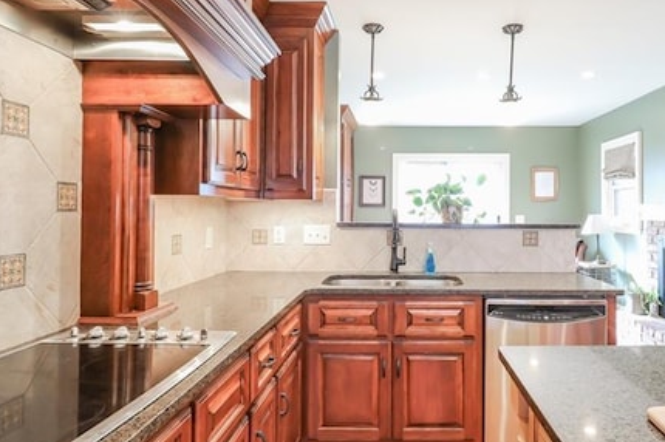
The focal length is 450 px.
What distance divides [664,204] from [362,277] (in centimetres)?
318

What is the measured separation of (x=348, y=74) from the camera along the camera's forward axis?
13.1ft

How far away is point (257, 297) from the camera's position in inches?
80.2

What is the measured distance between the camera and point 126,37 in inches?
59.4

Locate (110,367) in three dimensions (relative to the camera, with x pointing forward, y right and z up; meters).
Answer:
(1.18, -0.53, -0.35)

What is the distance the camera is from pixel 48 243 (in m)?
1.51

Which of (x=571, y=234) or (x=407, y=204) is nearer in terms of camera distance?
(x=571, y=234)

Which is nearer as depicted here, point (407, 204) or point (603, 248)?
point (603, 248)

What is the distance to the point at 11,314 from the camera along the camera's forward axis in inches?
54.2

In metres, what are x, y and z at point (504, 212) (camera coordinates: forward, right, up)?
(6.19, 2.51, 0.12)

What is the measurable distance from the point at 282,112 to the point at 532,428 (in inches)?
77.8

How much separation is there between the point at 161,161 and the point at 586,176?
225 inches

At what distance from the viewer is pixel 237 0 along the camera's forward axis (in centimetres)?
121

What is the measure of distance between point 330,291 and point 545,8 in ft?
6.65

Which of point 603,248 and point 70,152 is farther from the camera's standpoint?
point 603,248

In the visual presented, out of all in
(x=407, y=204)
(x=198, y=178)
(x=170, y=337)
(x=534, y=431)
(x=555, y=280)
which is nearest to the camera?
(x=534, y=431)

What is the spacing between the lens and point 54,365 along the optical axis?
1.21 m

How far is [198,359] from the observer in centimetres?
120

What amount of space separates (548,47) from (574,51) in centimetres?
26

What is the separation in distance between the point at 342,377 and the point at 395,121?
4.48m

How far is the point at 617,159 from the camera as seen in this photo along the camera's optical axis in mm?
4797

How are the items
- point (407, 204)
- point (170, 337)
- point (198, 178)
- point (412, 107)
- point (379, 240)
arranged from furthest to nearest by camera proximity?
point (407, 204)
point (412, 107)
point (379, 240)
point (198, 178)
point (170, 337)

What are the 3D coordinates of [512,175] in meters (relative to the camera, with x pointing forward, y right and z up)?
(6.12, 2.61, 0.66)
